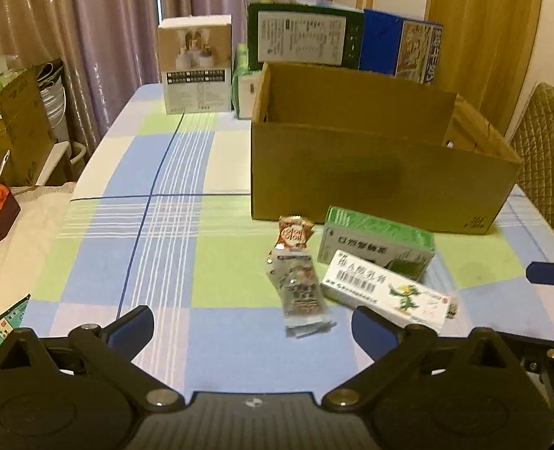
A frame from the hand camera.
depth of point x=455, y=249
Its depth is about 36 cm.
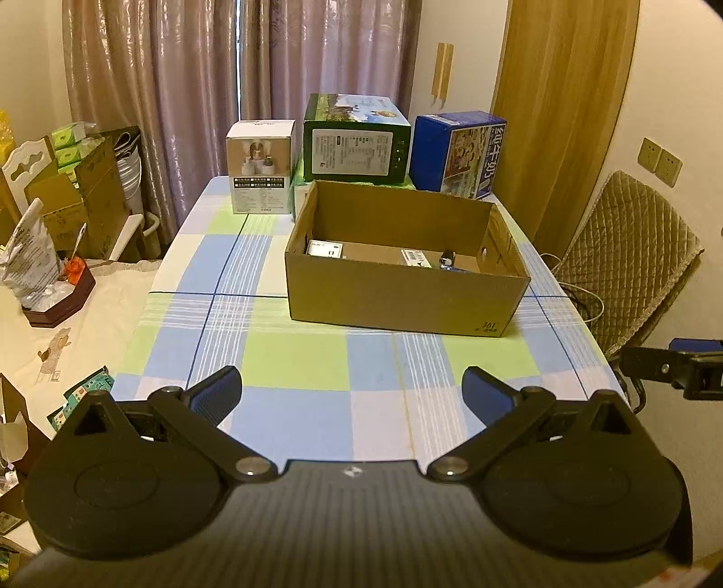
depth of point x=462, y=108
Its depth is about 94 cm.
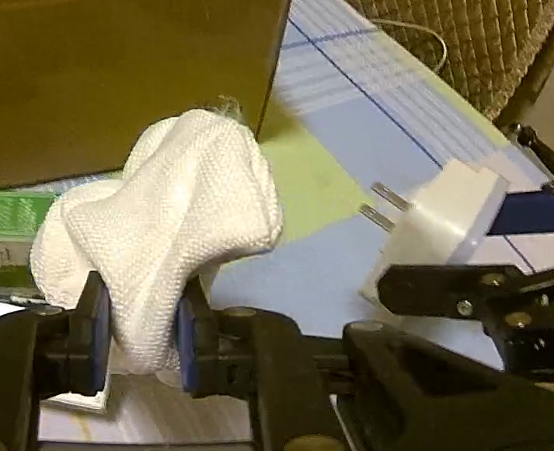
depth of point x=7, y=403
Its depth is about 7 cm.
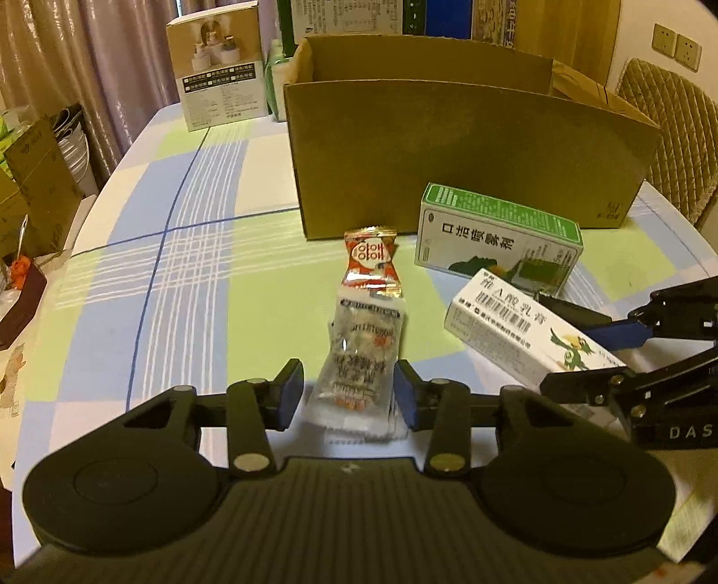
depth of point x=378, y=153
Its depth is about 21 cm.
